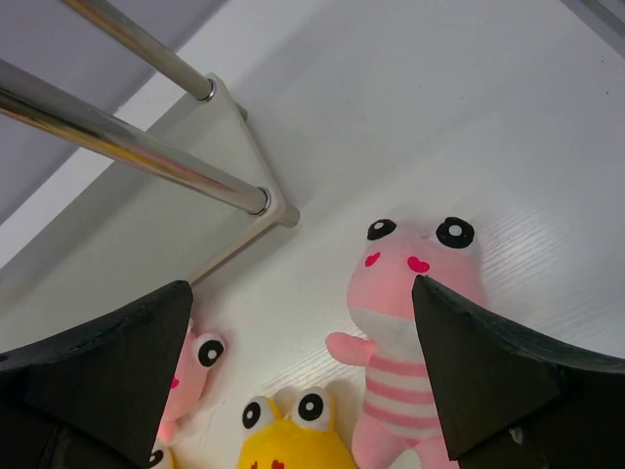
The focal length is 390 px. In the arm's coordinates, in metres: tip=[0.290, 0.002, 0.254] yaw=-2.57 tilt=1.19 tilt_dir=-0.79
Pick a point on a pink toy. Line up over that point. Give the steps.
Pink toy: at (397, 420)
Spot straight below the gripper: (402, 312)
Error right in the image ≈ -0.015 m
Error up in the image ≈ -0.077 m
Image right, in the arm's axes = (cos(yaw), sin(yaw)) = (cos(-2.57), sin(-2.57)) = (-0.841, -0.541)
Image up, in the arm's axes = (-sin(yaw), cos(yaw)) = (0.541, -0.841)
Move = error right × image right + error up × image up = -0.015 × (-0.841, -0.541) + (-0.077) × (0.541, -0.841) = (-0.029, 0.073) m
Target = tip + move = (0.290, 0.002) + (-0.029, 0.073) = (0.261, 0.075) m
Distance to move = √((-0.029)² + 0.073²) = 0.079 m
Lined up to begin with (within 0.02 m)? 0.079 ≥ 0.02, so no
